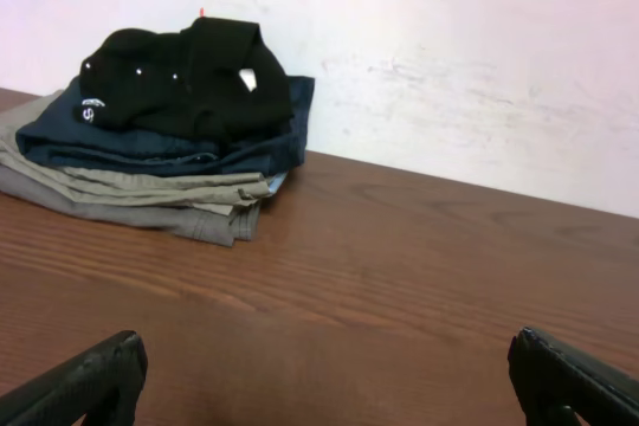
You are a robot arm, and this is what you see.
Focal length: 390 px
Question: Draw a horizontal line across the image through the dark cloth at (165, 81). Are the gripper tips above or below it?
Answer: below

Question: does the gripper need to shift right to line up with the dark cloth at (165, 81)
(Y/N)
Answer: N

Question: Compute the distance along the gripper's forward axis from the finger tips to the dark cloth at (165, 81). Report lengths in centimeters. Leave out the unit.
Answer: 34.9

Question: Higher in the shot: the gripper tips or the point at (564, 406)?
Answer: the gripper tips

